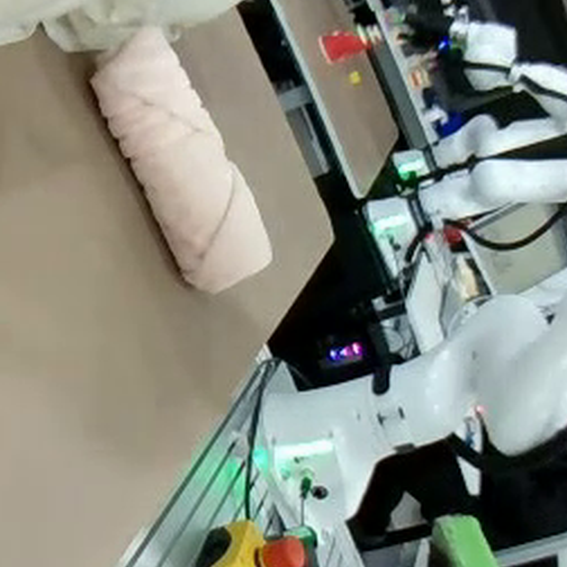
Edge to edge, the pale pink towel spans 3.0 inches.
